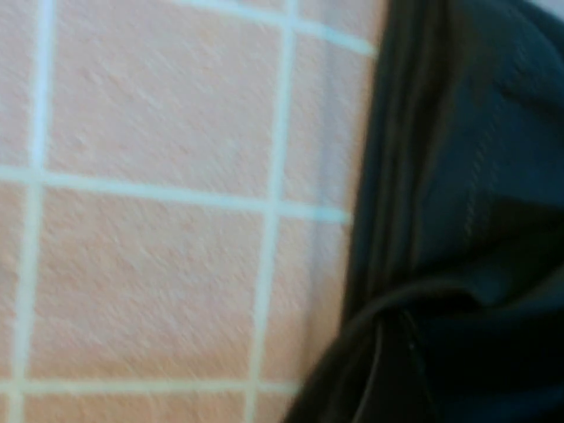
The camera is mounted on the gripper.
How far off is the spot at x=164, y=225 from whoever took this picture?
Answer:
The spot at x=164, y=225 is at a depth of 0.113 metres.
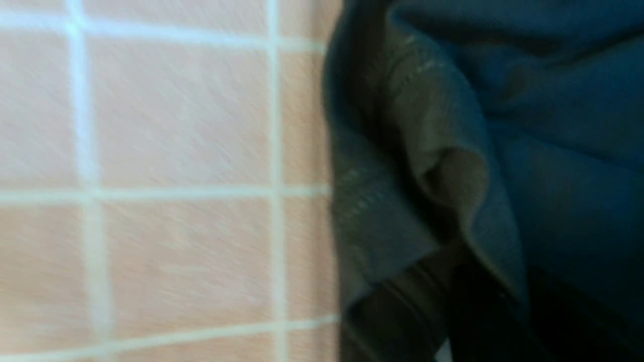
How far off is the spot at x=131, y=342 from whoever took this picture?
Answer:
The spot at x=131, y=342 is at a depth of 0.125 metres.
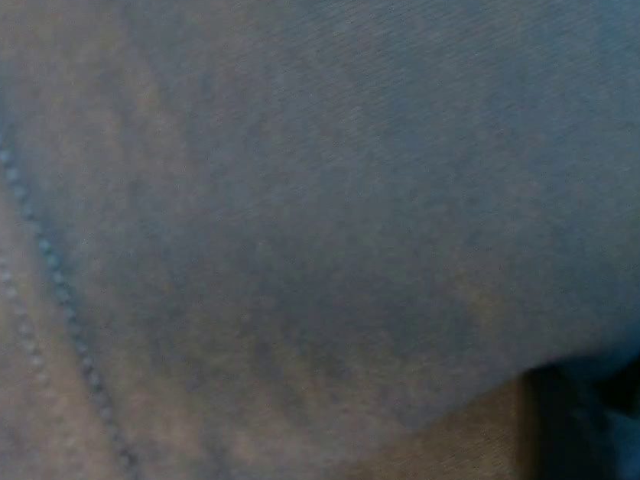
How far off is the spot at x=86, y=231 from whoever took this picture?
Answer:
The spot at x=86, y=231 is at a depth of 0.102 metres.
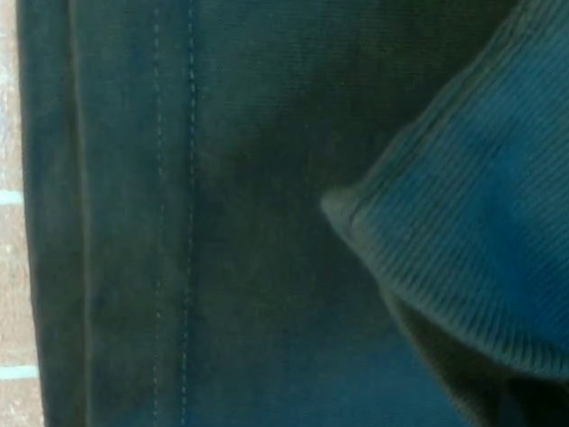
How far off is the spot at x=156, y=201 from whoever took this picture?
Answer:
The spot at x=156, y=201 is at a depth of 0.158 metres.
